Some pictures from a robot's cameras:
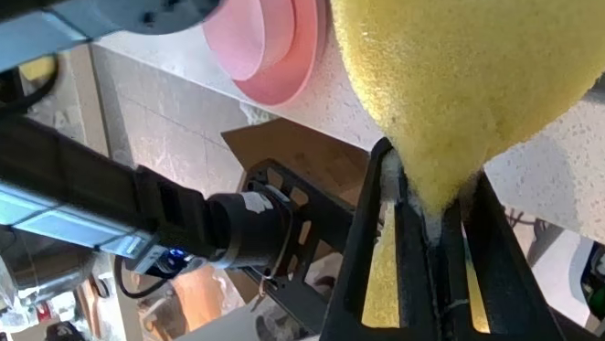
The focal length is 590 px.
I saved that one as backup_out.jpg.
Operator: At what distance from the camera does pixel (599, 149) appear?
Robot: The estimated depth of pixel (599, 149) from the camera is 38.3 centimetres.
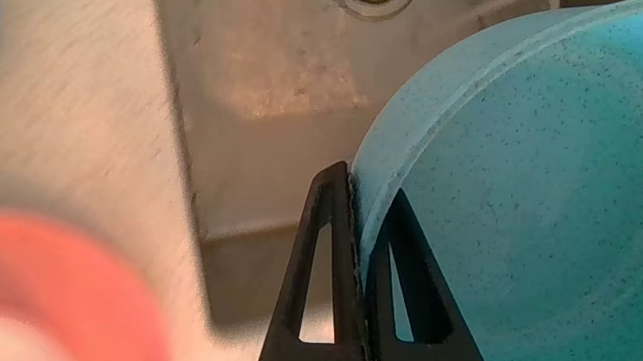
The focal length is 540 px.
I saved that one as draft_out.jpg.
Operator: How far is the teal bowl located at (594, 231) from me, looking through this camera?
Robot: The distance from the camera to the teal bowl located at (594, 231) is 17.1 centimetres.
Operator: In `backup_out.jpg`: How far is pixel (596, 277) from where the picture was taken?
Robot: The distance from the camera to pixel (596, 277) is 112.5 centimetres.
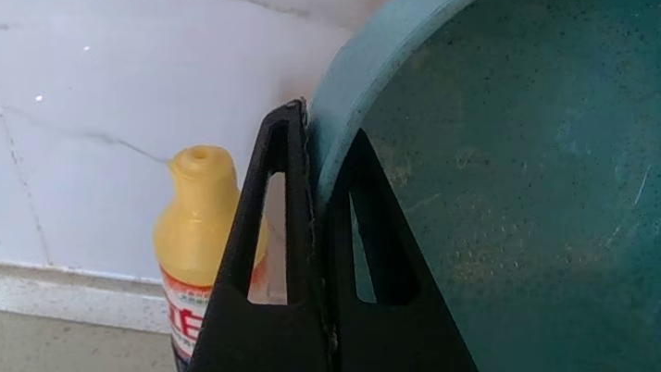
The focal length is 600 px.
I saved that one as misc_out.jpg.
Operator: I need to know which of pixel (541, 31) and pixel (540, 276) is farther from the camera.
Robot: Of pixel (541, 31) and pixel (540, 276), the more distant from the viewpoint is pixel (540, 276).
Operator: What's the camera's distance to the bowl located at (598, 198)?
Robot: The camera is separated from the bowl located at (598, 198) by 18.0 centimetres.
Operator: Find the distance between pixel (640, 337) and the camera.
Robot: Pixel (640, 337) sits 16.9 centimetres from the camera.
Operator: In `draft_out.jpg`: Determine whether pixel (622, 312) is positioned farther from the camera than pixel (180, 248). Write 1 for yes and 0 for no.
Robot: 0
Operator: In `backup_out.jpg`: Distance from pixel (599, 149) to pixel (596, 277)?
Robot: The direct distance between pixel (596, 277) and pixel (599, 149) works out to 86.8 centimetres.
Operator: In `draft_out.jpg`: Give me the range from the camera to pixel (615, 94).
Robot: The depth of pixel (615, 94) is 15.4 centimetres.
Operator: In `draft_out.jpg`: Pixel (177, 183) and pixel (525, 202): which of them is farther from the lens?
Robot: When pixel (177, 183) and pixel (525, 202) are compared by camera distance, the farther is pixel (177, 183).
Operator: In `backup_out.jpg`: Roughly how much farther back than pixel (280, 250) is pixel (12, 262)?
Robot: The depth of pixel (12, 262) exceeds that of pixel (280, 250) by 52.8 centimetres.
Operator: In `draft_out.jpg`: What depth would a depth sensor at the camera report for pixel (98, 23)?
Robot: The depth of pixel (98, 23) is 29.8 centimetres.
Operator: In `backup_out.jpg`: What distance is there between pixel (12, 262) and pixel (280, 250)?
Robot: In the real scene, pixel (12, 262) and pixel (280, 250) are separated by 76.6 centimetres, point to point.
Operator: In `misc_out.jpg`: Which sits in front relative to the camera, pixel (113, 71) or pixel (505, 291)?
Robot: Between pixel (113, 71) and pixel (505, 291), the one that comes first in depth is pixel (505, 291).
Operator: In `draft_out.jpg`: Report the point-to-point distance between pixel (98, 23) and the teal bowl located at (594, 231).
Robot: Pixel (98, 23) and the teal bowl located at (594, 231) sit about 26.7 centimetres from each other.
